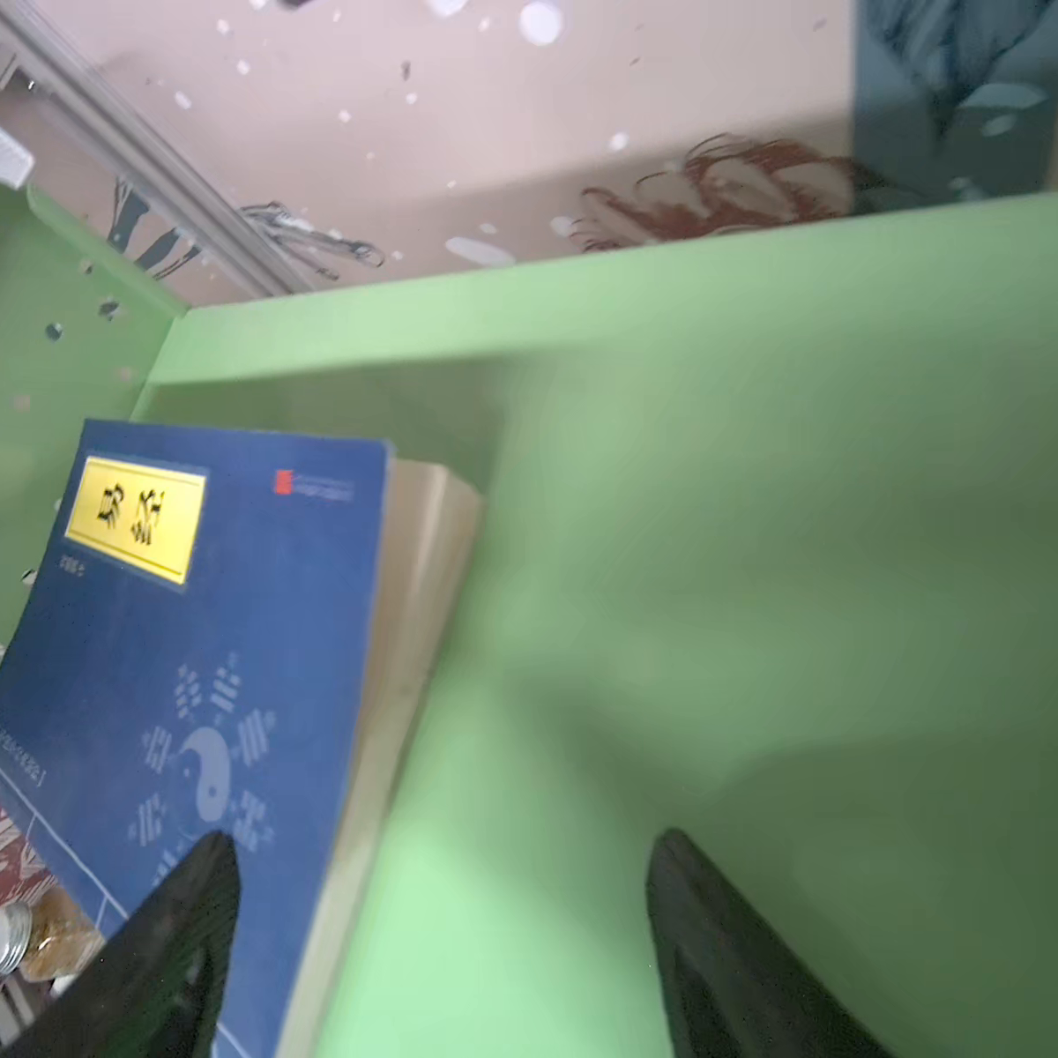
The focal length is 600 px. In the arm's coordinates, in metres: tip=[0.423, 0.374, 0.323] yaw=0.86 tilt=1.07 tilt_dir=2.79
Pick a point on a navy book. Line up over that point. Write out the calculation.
Navy book: pixel (167, 721)
Where the gripper would land: (515, 859)
Error right in the image ≈ -0.096 m
Error up in the image ≈ 0.031 m
Image right, in the arm's axes = (cos(yaw), sin(yaw)) = (cos(0.86), sin(0.86)) = (0.652, 0.758)
Image up, in the arm's axes = (-sin(yaw), cos(yaw)) = (-0.758, 0.652)
Move = error right × image right + error up × image up = -0.096 × (0.652, 0.758) + 0.031 × (-0.758, 0.652) = (-0.086, -0.053) m
Target = tip + move = (0.423, 0.374) + (-0.086, -0.053) = (0.337, 0.321) m
Length of the move = √((-0.086)² + (-0.053)²) = 0.101 m
Already lined up (within 0.02 m)? 0.101 ≥ 0.02, so no
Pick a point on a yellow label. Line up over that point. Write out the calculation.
Yellow label: pixel (137, 504)
Where the gripper would land: (515, 859)
Error right in the image ≈ -0.120 m
Error up in the image ≈ 0.098 m
Image right, in the arm's axes = (cos(yaw), sin(yaw)) = (cos(0.86), sin(0.86)) = (0.652, 0.758)
Image up, in the arm's axes = (-sin(yaw), cos(yaw)) = (-0.758, 0.652)
Move = error right × image right + error up × image up = -0.120 × (0.652, 0.758) + 0.098 × (-0.758, 0.652) = (-0.153, -0.027) m
Target = tip + move = (0.423, 0.374) + (-0.153, -0.027) = (0.270, 0.347) m
Length of the move = √((-0.153)² + (-0.027)²) = 0.155 m
Already lined up (within 0.02 m)? 0.155 ≥ 0.02, so no
